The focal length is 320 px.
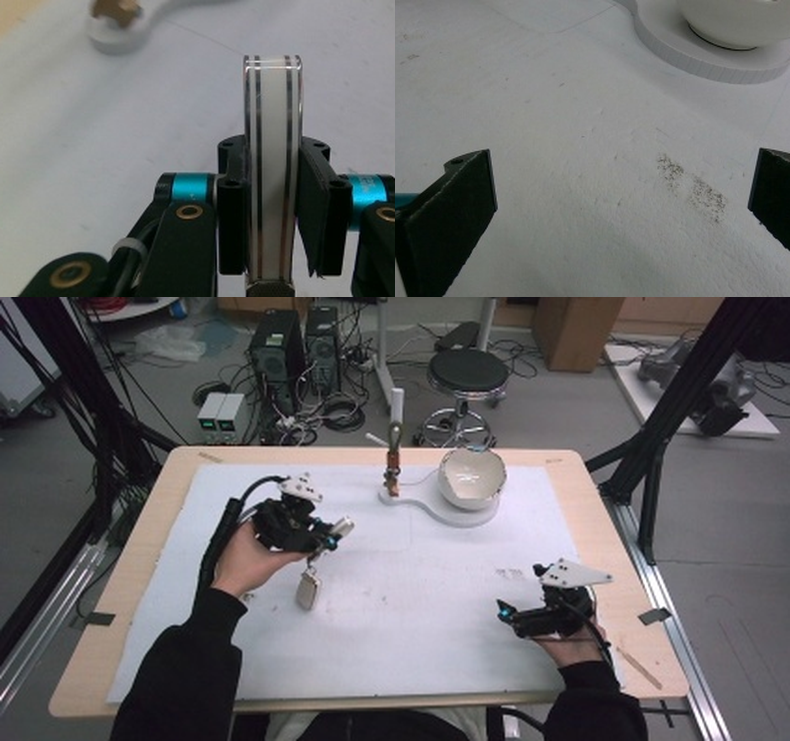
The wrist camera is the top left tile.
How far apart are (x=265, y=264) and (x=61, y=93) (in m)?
0.253

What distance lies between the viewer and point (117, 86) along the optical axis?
283 millimetres

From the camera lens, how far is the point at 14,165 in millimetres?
261

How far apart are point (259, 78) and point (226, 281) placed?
16.3 centimetres

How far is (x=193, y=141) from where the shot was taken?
0.251 meters

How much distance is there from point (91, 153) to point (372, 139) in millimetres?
222

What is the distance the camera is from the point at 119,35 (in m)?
0.292

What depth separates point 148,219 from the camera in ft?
0.254

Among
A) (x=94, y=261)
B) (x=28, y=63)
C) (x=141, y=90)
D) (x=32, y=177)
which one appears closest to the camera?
(x=94, y=261)

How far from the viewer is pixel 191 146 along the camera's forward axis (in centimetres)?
24.9

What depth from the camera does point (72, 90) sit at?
28.7 cm

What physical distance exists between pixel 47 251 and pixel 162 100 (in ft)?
0.456

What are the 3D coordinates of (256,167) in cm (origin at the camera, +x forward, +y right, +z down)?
(8.5, 1.6, 0.5)

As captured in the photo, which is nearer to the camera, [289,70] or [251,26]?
[289,70]

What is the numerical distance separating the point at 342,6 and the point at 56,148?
29.3 centimetres

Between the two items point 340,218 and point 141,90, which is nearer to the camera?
point 340,218

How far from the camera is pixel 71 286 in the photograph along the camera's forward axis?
56 mm

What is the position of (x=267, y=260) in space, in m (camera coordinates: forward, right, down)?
(0.088, 0.020, 0.032)

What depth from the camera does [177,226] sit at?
66 millimetres

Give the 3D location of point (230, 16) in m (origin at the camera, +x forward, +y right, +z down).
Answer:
(0.305, 0.033, -0.129)

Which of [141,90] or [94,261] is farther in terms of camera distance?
[141,90]

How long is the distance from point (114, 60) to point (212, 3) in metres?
0.111

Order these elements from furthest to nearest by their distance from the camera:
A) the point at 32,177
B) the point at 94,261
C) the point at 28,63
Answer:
the point at 28,63 → the point at 32,177 → the point at 94,261
